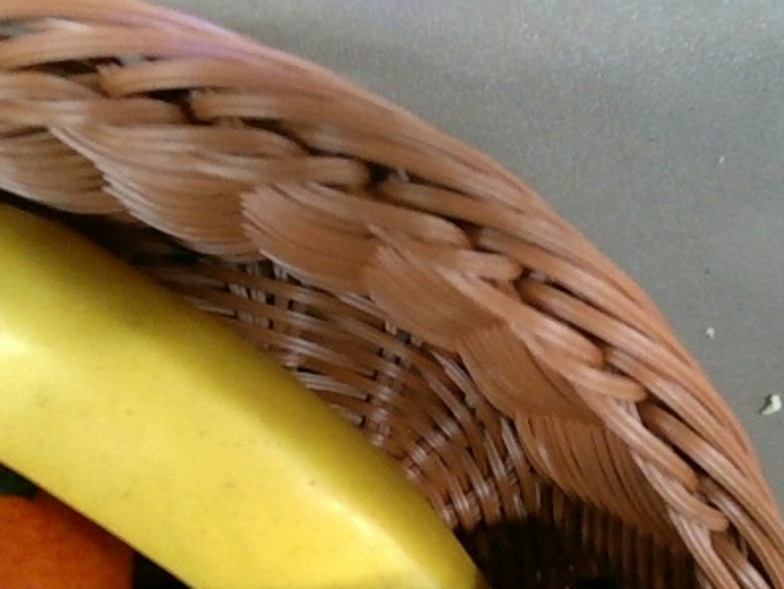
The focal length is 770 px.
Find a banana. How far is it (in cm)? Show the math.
Location: (81, 373)
Endpoints: (146, 552), (297, 383)
Size in the image = √((297 − 146)² + (552 − 383)²) = 227 px
Actual size ≈ 3.3 cm
Depth = focal length × actual size / size in the image = 770 × 3.3 / 227 = 11.2 cm
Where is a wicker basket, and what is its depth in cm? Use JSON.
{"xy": [371, 249], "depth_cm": 9.8}
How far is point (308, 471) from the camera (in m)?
0.111
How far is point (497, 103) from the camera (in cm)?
15.2
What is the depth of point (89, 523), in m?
0.126
